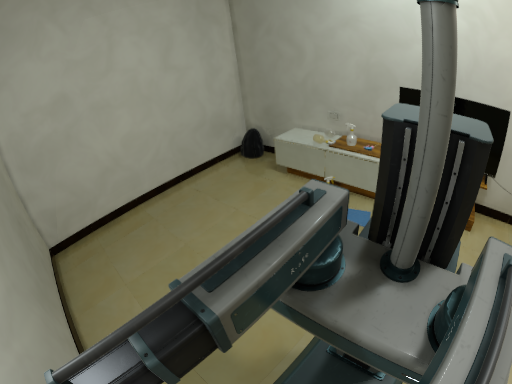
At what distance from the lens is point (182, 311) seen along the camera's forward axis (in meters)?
0.272

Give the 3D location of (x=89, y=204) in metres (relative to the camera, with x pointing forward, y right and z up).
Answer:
(2.220, -1.702, -0.128)

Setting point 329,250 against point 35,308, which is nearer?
point 329,250

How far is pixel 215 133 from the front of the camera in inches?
125.95

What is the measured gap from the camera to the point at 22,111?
1473 mm

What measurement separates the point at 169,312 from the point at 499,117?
2245mm

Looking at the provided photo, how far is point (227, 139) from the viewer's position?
3379 mm

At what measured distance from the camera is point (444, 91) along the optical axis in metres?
0.250

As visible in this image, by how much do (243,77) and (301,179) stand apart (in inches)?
62.41

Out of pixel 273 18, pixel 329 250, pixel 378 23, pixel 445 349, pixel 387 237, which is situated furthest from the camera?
pixel 273 18

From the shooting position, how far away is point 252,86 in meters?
3.114

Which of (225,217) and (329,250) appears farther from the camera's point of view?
(225,217)

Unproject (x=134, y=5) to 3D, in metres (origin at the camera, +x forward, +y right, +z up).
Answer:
(1.881, -1.226, 1.882)

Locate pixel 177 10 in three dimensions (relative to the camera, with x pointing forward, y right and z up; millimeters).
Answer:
(2235, -871, 2014)

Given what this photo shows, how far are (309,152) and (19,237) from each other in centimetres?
261.4

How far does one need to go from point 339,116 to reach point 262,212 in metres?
1.283

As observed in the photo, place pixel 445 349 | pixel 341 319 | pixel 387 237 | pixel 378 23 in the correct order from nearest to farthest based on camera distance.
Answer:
1. pixel 445 349
2. pixel 341 319
3. pixel 387 237
4. pixel 378 23

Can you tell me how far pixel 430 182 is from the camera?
1.052ft

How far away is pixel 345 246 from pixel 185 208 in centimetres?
217.2

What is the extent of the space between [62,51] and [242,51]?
2.140m

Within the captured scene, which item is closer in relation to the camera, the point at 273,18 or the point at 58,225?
the point at 58,225

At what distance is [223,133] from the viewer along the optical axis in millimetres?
3297

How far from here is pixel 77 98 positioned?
184.1 centimetres
